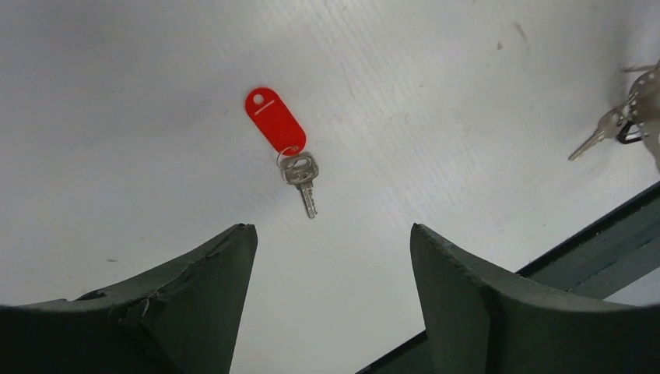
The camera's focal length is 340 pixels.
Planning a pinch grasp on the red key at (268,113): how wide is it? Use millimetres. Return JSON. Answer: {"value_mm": 21}
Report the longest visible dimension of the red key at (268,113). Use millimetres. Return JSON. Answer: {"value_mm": 49}
